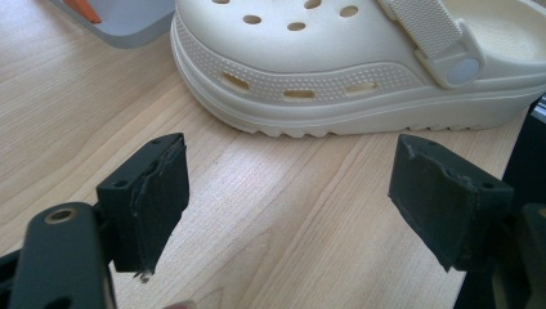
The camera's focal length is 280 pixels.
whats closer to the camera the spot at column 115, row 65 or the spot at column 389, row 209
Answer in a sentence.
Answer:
Of the two, the spot at column 115, row 65 and the spot at column 389, row 209, the one nearest the camera is the spot at column 389, row 209.
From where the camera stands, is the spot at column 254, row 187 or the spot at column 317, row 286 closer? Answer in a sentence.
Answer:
The nearer to the camera, of the spot at column 254, row 187 and the spot at column 317, row 286, is the spot at column 317, row 286.
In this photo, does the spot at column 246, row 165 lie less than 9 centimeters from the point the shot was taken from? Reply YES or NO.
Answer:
NO
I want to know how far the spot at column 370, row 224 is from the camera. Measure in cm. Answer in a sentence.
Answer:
The camera sees the spot at column 370, row 224 at a depth of 16.4 centimeters.
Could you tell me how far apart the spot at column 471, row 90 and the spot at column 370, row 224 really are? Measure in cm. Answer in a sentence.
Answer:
A string stretched from the spot at column 471, row 90 to the spot at column 370, row 224 would measure 10.1 centimeters.
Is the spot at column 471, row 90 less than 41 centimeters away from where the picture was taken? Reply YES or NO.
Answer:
YES
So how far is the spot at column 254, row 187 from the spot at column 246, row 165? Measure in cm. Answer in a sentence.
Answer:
The distance separating the spot at column 254, row 187 and the spot at column 246, row 165 is roughly 1.6 centimeters.
